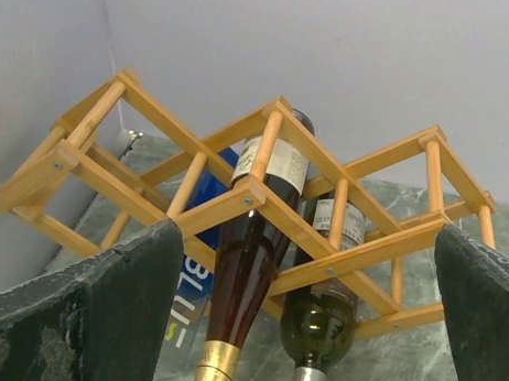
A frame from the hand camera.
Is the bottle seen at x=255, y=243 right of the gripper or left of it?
left

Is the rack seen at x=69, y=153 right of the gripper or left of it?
left

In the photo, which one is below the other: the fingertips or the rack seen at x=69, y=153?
the fingertips

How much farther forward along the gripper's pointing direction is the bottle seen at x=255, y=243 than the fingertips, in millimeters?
approximately 141 mm

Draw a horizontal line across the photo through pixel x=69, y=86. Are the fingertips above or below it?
below

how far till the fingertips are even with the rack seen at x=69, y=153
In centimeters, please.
approximately 16.6 cm

